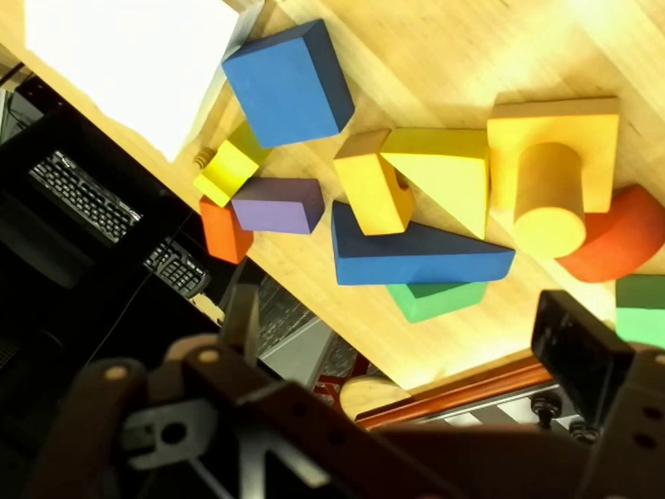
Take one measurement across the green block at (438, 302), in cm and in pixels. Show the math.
Physical span ≈ 8.1 cm
Edges: (396, 304), (480, 301)
Span in the image = √((480 − 396)² + (304 − 301)²) = 84 px
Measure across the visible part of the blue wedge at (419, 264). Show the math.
Physical span ≈ 14.0 cm
Edges: (332, 241), (484, 282)
Span in the image = √((484 − 332)² + (282 − 241)²) = 157 px
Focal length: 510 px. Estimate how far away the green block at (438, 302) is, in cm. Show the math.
Depth = focal length × physical span / span in the image = 510 × 8.1 / 84 = 49.2 cm
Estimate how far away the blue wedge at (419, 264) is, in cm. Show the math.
Depth = focal length × physical span / span in the image = 510 × 14.0 / 157 = 45.5 cm
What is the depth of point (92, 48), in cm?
42.3
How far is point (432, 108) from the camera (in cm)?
37.4
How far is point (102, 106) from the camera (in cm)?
46.4
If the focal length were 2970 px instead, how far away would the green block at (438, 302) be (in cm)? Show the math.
Depth = focal length × physical span / span in the image = 2970 × 8.1 / 84 = 286.4 cm
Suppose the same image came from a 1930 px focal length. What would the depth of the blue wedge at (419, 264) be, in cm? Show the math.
Depth = focal length × physical span / span in the image = 1930 × 14.0 / 157 = 172.1 cm
